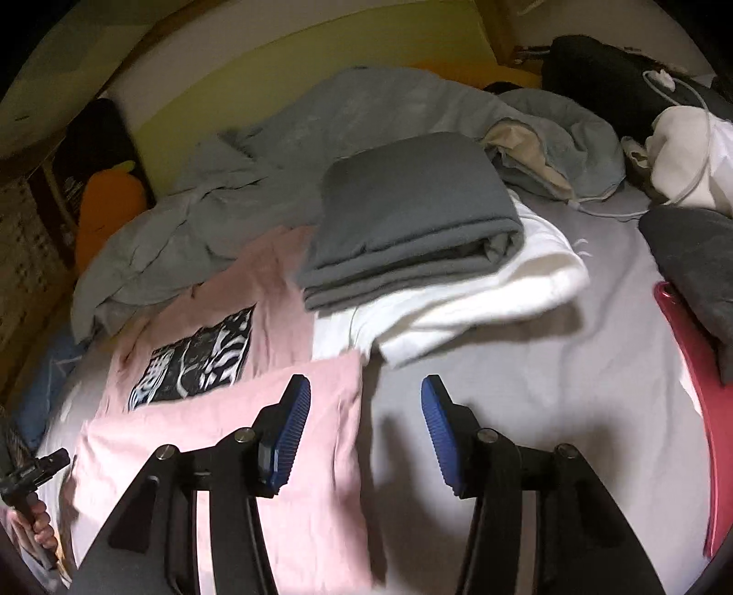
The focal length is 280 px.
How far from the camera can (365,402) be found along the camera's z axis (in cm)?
19.1

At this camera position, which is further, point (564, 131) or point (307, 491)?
point (564, 131)

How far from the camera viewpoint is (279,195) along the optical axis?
0.439 metres

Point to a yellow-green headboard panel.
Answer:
(320, 59)

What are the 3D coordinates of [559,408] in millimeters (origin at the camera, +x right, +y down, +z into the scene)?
(117, 60, 133)

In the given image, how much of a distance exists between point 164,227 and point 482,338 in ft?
2.355

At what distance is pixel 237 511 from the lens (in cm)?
4.8

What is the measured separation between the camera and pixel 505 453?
0.065 meters

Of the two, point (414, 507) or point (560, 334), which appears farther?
point (560, 334)

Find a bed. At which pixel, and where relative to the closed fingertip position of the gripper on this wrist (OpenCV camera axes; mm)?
(572, 366), offset (134, 1, 16)

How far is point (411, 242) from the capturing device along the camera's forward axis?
0.162m

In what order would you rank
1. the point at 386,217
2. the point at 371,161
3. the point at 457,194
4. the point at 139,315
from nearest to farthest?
the point at 457,194
the point at 386,217
the point at 371,161
the point at 139,315

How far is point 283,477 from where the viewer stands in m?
0.072

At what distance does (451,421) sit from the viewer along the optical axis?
84 millimetres

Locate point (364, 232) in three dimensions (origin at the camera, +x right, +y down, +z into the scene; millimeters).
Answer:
(-1, -51, 183)

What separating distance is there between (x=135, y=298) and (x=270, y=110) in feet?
2.320

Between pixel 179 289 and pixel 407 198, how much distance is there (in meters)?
0.550

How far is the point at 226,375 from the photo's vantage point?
252 mm

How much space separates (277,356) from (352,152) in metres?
0.427
